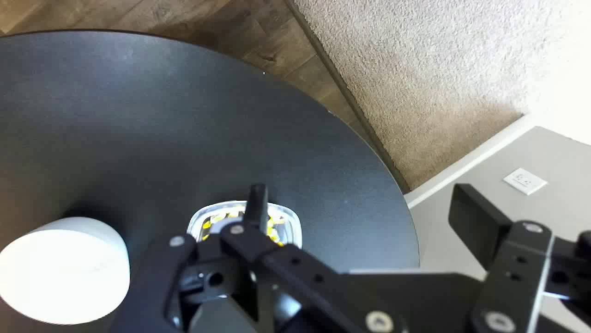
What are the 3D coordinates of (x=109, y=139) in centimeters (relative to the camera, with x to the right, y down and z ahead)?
(-26.2, -3.9, 47.2)

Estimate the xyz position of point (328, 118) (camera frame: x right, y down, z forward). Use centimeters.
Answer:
(4.7, -7.4, 51.4)

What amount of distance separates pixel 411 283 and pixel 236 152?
0.442 m

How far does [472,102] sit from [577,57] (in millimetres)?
465

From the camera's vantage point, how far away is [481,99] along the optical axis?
140.0cm

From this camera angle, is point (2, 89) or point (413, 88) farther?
point (413, 88)

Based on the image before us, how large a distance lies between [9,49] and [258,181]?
13.92 inches

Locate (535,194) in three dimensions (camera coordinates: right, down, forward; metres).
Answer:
(0.876, 0.097, 1.250)

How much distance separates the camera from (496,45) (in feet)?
4.294

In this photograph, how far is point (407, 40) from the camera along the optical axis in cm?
124.6

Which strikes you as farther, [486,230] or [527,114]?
[527,114]

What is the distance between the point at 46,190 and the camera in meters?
0.486

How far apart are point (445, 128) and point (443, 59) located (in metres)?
0.291

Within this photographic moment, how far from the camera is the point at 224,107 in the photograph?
0.481 m

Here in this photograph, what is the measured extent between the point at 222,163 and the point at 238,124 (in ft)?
0.221

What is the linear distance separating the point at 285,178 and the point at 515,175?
1198mm

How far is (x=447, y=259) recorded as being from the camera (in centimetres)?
127.0

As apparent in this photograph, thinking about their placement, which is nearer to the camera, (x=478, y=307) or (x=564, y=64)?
(x=478, y=307)

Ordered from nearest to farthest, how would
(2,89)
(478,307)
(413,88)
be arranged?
(478,307) → (2,89) → (413,88)

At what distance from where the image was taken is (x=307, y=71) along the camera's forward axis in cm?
122.8

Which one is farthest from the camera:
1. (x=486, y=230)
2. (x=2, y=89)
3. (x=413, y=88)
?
(x=413, y=88)

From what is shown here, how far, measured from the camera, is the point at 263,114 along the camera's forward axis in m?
0.495

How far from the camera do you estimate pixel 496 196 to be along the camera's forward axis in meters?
1.330
